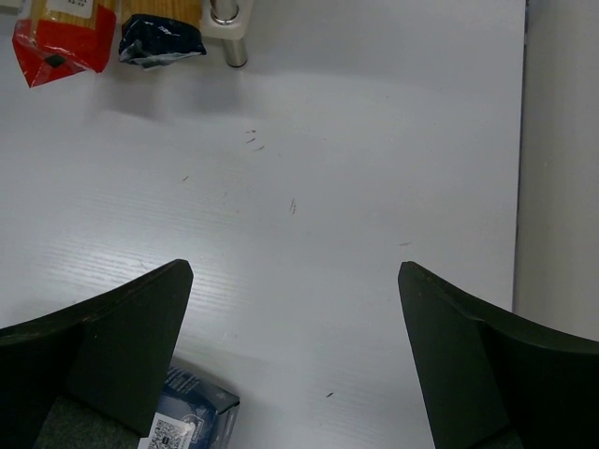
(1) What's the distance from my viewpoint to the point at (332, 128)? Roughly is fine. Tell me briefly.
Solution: About 405 millimetres from the camera.
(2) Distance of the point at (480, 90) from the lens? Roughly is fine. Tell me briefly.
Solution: It's 425 millimetres away.
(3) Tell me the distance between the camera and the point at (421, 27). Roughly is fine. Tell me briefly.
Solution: It's about 448 millimetres away.
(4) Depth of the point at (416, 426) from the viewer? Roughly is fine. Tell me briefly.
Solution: Around 325 millimetres.
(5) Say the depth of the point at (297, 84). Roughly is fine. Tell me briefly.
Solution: Its depth is about 419 millimetres.
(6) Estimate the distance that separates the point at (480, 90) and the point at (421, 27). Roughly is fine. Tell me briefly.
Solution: 108 millimetres
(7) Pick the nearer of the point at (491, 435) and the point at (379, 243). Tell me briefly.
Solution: That's the point at (491, 435).
